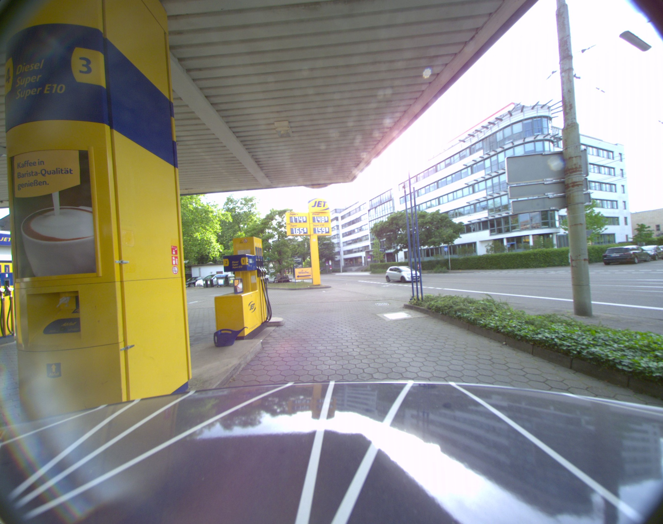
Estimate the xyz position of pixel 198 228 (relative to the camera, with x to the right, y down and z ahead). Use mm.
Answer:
(-20533, -5552, 35499)

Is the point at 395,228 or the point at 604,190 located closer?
the point at 395,228

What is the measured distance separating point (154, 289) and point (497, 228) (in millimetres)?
47045

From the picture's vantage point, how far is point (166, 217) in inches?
103

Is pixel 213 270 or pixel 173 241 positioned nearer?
pixel 173 241

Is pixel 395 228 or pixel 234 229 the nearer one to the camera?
pixel 395 228

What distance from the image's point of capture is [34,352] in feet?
6.11

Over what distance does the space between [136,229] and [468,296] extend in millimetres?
12967

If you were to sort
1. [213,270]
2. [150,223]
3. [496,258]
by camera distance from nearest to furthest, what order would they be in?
[150,223] → [496,258] → [213,270]

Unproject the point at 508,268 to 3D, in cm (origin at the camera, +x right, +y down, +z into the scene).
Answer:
(1947, 44, 2588)

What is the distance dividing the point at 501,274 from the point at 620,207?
4741cm

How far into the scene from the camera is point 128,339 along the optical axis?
2044 millimetres

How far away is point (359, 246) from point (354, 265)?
6.21 meters

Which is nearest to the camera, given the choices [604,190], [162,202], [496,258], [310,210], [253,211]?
[162,202]

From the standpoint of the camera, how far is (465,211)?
3892cm

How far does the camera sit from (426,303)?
7987mm

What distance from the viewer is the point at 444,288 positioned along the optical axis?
15135mm

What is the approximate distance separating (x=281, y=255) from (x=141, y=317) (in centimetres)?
2275

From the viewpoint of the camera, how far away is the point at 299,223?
67.2 feet

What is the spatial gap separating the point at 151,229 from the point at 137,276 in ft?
1.69

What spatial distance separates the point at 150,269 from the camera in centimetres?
234

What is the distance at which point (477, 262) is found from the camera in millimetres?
28879

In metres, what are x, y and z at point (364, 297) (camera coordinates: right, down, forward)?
(1.78, 1.86, 13.03)
